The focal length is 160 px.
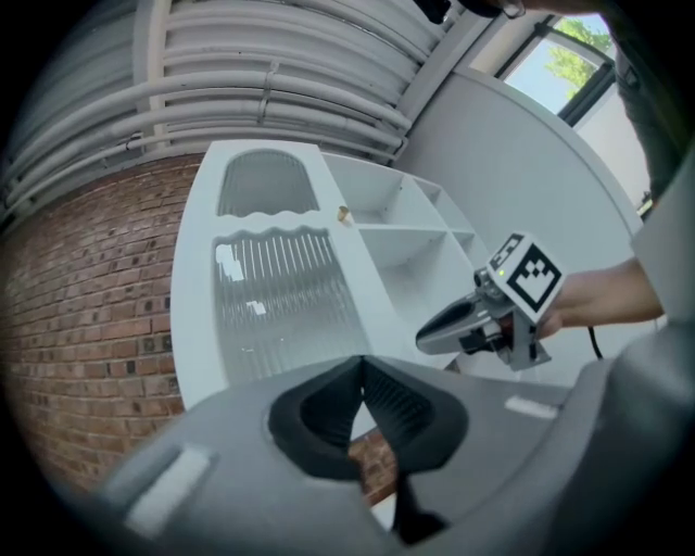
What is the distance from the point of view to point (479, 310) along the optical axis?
169mm

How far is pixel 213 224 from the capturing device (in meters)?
0.198

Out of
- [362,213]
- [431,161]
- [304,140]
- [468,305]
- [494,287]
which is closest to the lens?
[494,287]

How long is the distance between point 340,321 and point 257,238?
0.581 feet

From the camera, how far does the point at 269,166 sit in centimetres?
31.0

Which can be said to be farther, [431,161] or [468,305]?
[431,161]

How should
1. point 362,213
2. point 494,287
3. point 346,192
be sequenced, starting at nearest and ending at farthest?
point 494,287 → point 346,192 → point 362,213

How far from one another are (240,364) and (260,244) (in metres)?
0.166

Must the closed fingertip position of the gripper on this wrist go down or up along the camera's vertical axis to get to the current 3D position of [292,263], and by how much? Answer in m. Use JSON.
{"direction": "up", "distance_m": 0.073}

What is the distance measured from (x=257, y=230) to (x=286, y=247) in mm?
50

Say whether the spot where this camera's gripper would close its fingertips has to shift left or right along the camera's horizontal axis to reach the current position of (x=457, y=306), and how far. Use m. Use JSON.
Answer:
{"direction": "right", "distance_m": 0.140}

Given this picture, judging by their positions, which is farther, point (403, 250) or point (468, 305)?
point (403, 250)

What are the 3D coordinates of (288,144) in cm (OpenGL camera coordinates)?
(-17.9, 36.1, -36.0)

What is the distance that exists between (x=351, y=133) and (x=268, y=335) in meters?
1.244

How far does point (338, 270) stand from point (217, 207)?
0.231m

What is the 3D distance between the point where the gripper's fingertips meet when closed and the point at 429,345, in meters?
0.128

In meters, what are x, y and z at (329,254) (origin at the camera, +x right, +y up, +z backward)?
(-0.039, 0.036, -0.265)

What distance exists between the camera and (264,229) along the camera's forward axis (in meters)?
0.228

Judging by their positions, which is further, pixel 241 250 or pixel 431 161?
pixel 431 161

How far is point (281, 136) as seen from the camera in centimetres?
76.1

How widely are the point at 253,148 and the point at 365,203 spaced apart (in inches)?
19.47

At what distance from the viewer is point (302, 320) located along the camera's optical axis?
21.3 centimetres

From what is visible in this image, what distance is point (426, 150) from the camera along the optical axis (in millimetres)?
1028

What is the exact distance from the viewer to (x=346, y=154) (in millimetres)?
1102

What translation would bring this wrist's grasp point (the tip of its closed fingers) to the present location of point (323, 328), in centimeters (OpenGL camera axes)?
(-5.0, -1.9, -10.9)

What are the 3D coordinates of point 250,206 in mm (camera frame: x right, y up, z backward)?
(-180, 122, -246)

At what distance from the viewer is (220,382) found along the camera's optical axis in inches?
5.13
